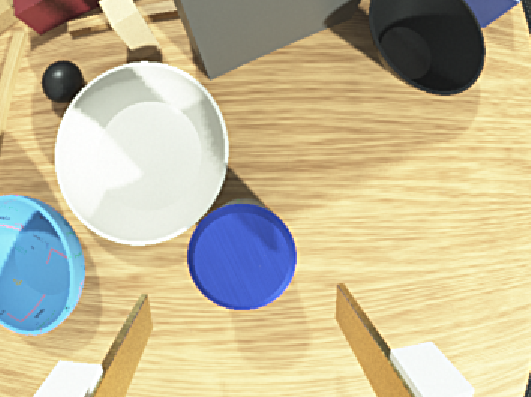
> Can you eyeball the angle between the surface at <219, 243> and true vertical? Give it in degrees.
90 deg
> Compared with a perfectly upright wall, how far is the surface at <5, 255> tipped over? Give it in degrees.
38 deg
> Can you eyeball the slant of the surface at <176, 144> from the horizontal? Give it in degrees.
0 deg
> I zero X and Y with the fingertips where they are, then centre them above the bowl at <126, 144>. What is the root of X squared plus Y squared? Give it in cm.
11.5 cm
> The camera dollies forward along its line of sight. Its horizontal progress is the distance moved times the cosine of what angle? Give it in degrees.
87 deg
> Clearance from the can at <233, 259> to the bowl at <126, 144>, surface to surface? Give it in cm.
0.6 cm
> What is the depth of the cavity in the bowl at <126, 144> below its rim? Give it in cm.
3.3 cm
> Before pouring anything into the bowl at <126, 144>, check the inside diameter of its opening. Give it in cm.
13.7 cm
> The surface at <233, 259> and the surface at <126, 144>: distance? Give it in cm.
17.5 cm
